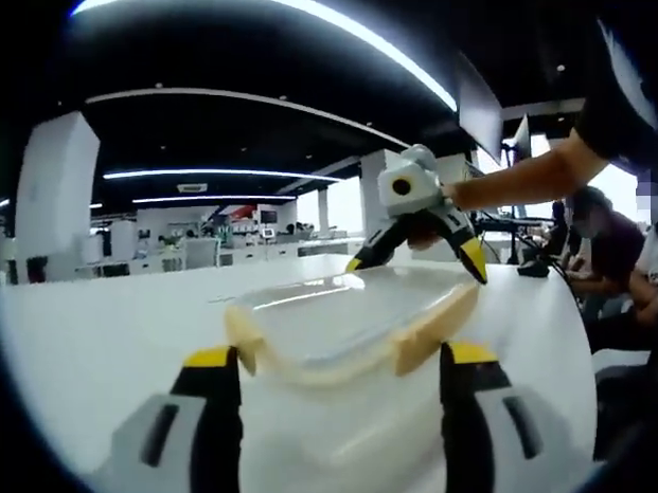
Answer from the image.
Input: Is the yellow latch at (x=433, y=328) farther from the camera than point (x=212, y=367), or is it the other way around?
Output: The yellow latch at (x=433, y=328), I'd say.
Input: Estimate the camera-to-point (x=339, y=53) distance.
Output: Depth: 175.5 cm.
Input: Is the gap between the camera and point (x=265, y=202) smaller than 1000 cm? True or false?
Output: True.
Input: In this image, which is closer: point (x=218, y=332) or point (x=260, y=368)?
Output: Point (x=260, y=368) is nearer.
